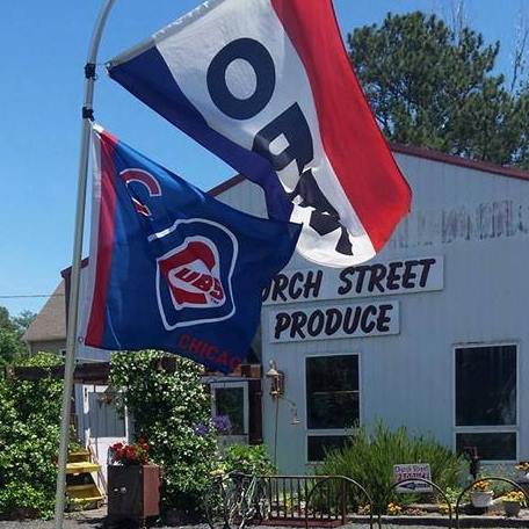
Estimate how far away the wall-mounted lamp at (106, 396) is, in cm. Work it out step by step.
Opposite edges: (98, 395), (116, 395)
Actual span ≈ 28.2 cm
Span in pixels = 116 - 98 = 18 px
Focal length ≈ 1020 px
Distance from the camera = focal length * actual span / span in pixels = 1020 * 28.2 / 18 = 1598.0 cm
